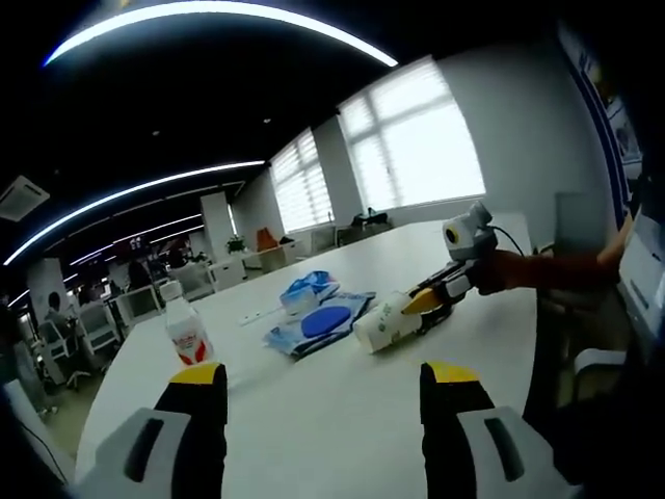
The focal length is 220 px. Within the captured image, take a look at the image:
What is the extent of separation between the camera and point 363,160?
9.339 ft

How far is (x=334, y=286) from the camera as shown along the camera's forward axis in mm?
566

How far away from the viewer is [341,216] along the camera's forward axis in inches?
135.86

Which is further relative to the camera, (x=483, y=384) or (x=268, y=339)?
(x=268, y=339)

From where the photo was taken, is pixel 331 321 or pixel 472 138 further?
pixel 472 138

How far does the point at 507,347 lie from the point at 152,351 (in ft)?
2.491

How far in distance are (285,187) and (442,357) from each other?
15.323 ft

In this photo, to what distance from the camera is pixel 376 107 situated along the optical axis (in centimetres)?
235.1

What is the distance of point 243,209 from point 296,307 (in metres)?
5.559

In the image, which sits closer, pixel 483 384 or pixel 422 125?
pixel 483 384

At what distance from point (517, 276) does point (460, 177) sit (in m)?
2.226

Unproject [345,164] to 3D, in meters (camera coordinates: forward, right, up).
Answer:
(3.045, 0.237, 1.441)

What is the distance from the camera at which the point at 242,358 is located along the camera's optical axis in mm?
359

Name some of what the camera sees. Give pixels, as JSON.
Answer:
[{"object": "water bottle", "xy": [187, 331]}]

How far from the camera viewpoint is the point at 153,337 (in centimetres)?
50.6

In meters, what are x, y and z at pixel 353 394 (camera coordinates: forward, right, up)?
(0.231, 0.029, -0.161)

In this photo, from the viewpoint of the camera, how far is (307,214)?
415.0cm

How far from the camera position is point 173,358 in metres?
0.374
